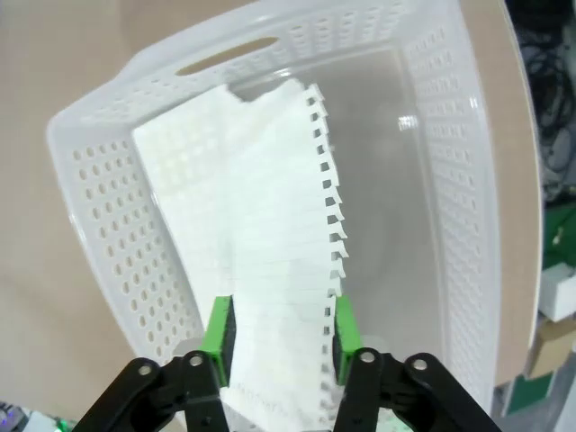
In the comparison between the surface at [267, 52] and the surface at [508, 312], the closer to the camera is the surface at [267, 52].
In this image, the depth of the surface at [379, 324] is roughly 23.2 centimetres.
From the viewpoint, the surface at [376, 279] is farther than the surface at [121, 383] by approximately 13.9 centimetres.
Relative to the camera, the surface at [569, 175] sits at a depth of 89.3 centimetres.
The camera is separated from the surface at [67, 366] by 30.5 centimetres.
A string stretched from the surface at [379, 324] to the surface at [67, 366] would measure 35.7 centimetres.
